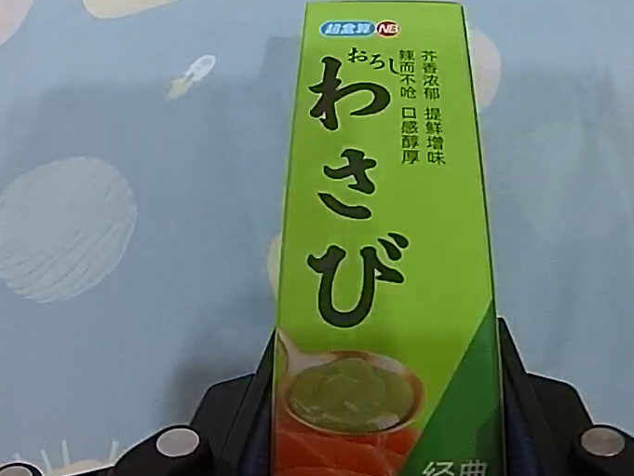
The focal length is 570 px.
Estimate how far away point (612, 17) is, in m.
0.208
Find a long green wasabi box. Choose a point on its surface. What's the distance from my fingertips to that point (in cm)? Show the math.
Where the fingertips would meet: at (387, 332), depth ~ 13.1 cm
Long green wasabi box: at (386, 286), depth ~ 10.0 cm
Ahead = object depth - fingertip depth = 10.0 - 13.1 = -3.1 cm
Right of the fingertips ~ 0.0 cm
Down from the fingertips ~ -1.7 cm
Total distance = sqrt(ahead**2 + right**2 + down**2) = sqrt((-3.1)**2 + 0.0**2 + (-1.7)**2) = 3.5 cm
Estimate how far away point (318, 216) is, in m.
0.106
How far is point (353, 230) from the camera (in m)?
0.105
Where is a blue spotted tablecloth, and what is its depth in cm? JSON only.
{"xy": [60, 100], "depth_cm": 16.6}
